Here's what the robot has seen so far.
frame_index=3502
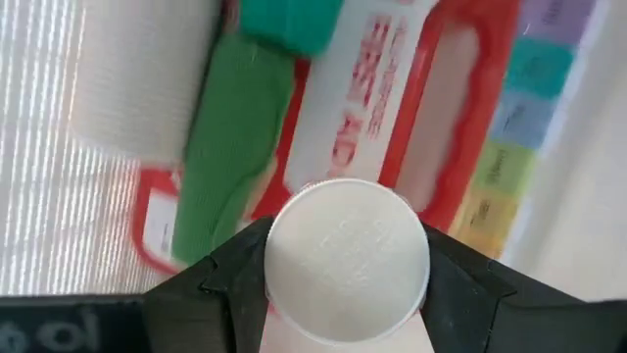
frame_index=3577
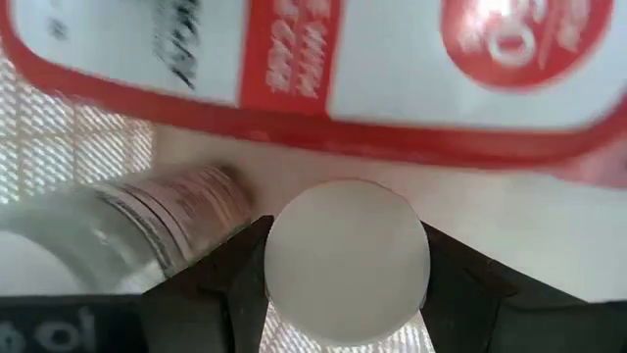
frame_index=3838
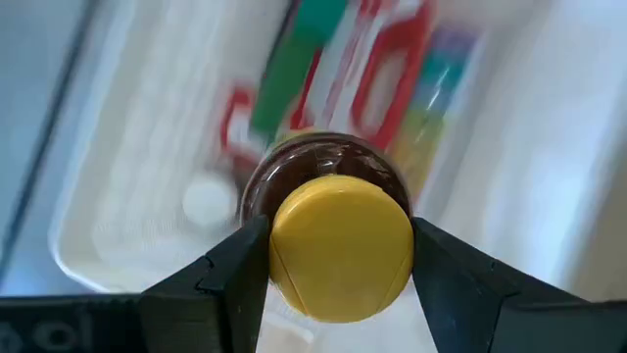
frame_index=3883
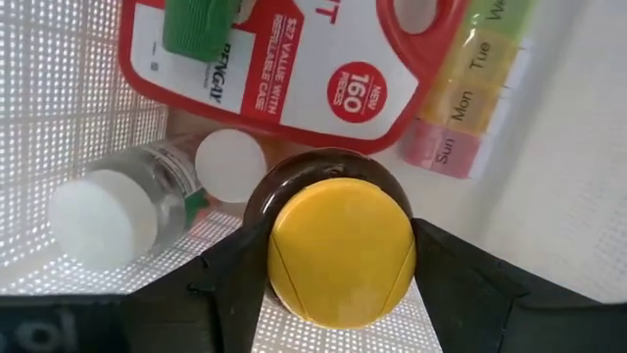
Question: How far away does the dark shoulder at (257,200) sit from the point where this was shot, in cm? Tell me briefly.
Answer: Close to 12.0cm.

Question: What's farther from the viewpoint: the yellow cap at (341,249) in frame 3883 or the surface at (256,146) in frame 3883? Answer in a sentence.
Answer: The surface at (256,146) in frame 3883 is farther.

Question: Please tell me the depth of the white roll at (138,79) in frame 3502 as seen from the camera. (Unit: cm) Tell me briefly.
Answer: Around 12.8cm.

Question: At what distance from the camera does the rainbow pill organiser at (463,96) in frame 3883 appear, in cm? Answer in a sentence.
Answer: The rainbow pill organiser at (463,96) in frame 3883 sits about 20.9cm away.

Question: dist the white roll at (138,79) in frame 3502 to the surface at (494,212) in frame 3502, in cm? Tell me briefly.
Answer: Roughly 21.8cm in a straight line.

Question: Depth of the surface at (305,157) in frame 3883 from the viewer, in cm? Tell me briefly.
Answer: Looks like 12.2cm.

